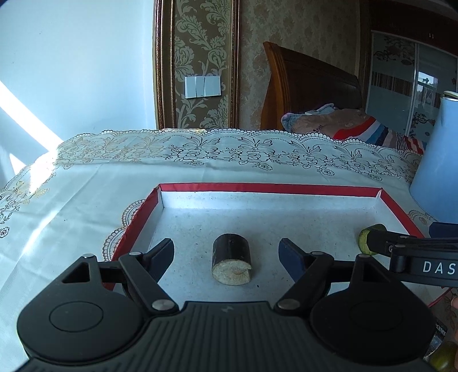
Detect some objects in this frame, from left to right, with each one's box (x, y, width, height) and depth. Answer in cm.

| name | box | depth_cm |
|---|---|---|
| white lace tablecloth | [0, 129, 433, 242] | 27.5 |
| white red-rimmed tray | [113, 183, 335, 123] | 24.8 |
| white wall switch | [185, 76, 12, 22] | 75.8 |
| white wall switch | [196, 76, 9, 21] | 77.9 |
| white wall switch | [204, 76, 17, 21] | 82.5 |
| black cylindrical object | [212, 234, 40, 51] | 16.0 |
| wooden headboard | [260, 42, 102, 88] | 111.3 |
| striped blanket | [333, 117, 93, 38] | 129.7 |
| green round fruit | [358, 223, 29, 33] | 19.6 |

